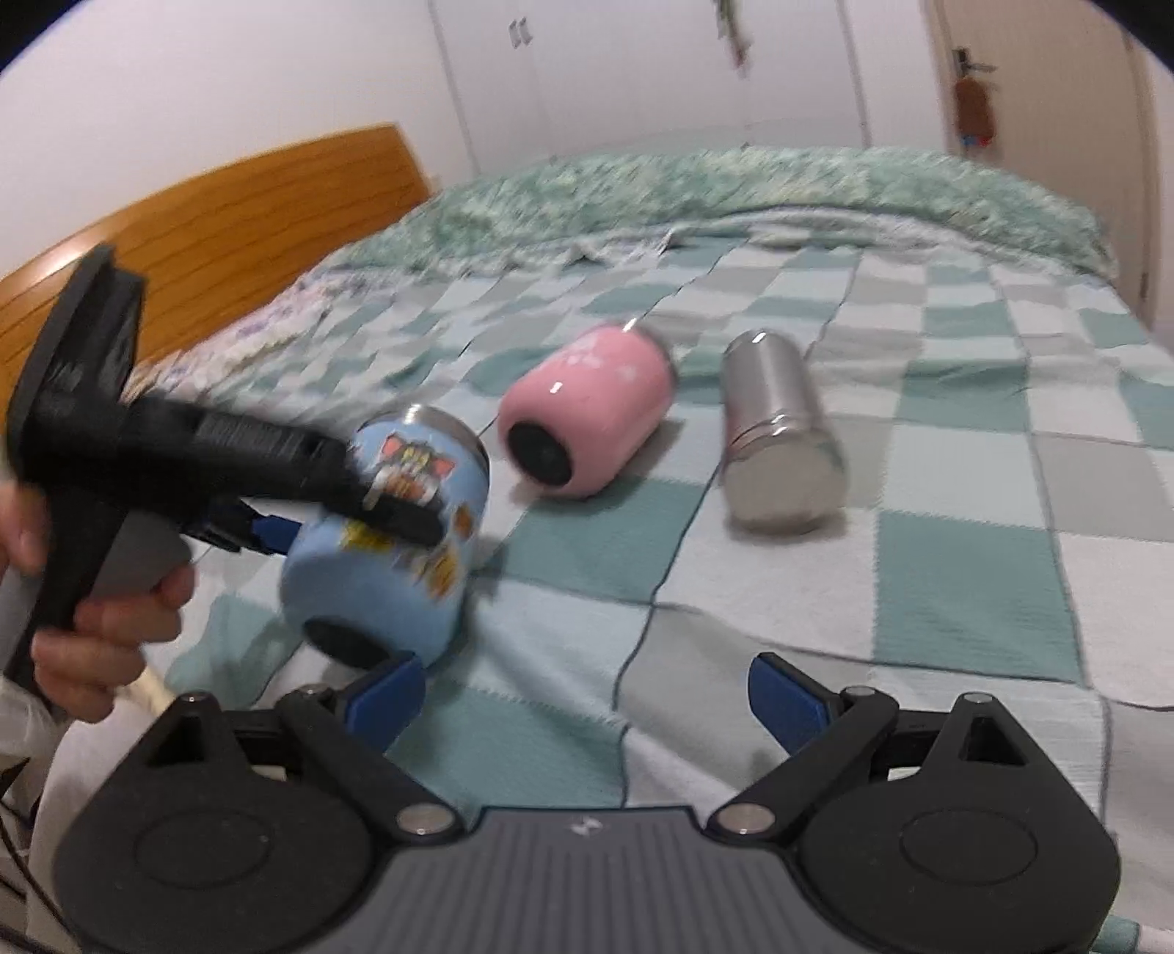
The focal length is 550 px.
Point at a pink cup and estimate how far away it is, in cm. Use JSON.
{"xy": [587, 417], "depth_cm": 29.2}
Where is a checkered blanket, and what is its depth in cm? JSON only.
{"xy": [952, 515], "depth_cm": 23.6}
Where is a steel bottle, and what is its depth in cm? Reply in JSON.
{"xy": [779, 432], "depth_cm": 24.1}
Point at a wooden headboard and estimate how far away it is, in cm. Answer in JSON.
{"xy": [221, 232], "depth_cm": 119.2}
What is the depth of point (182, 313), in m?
1.137
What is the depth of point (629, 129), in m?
1.722
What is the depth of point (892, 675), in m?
0.180
